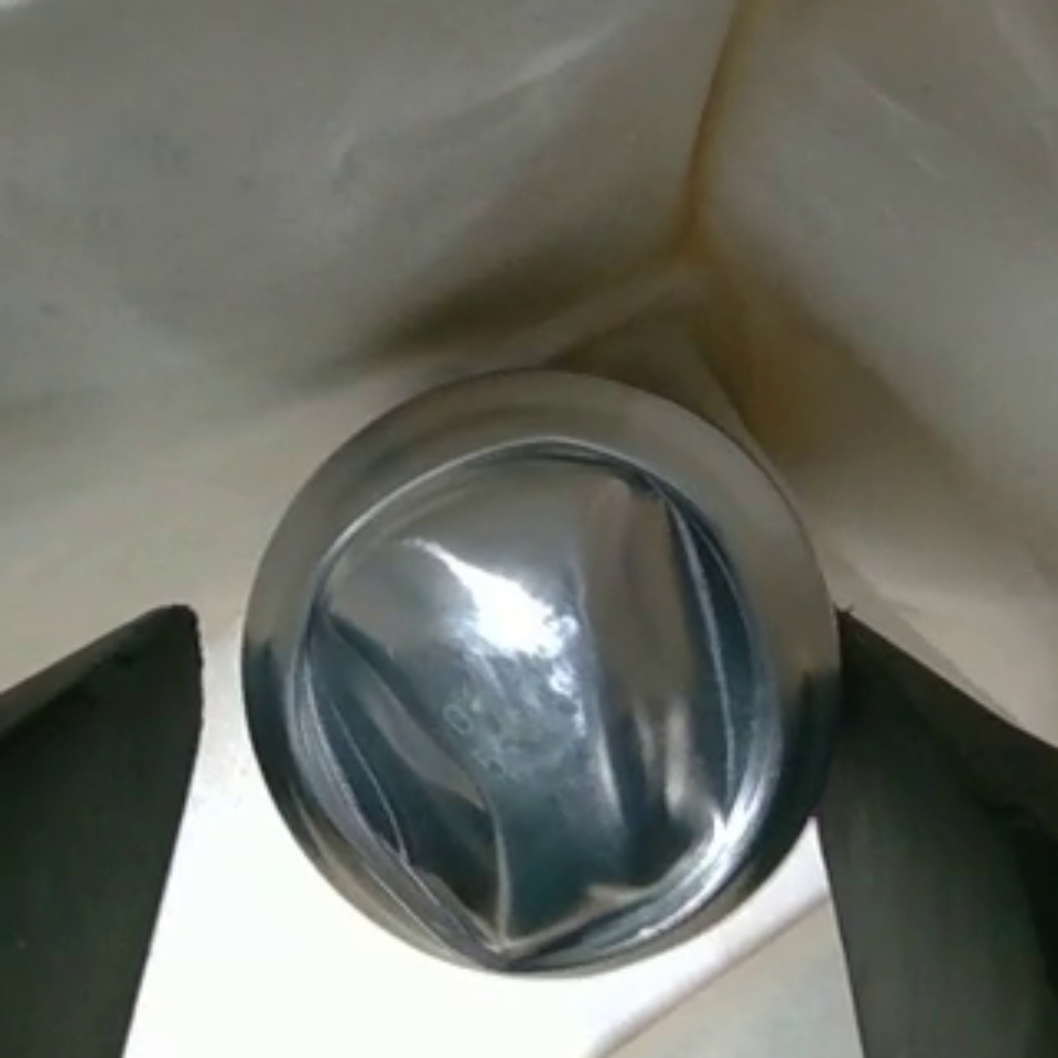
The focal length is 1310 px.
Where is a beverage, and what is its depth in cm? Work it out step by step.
Pixel: (540, 672)
Edges: (540, 371), (540, 973)
Size in pixels = 973 - 371 = 602 px
True size ~ 5.4 cm
Depth = focal length * true size / size in pixels = 1310 * 5.4 / 602 = 11.8 cm
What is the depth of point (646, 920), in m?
0.115
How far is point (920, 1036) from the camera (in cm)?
9.9
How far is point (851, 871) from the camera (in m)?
0.121
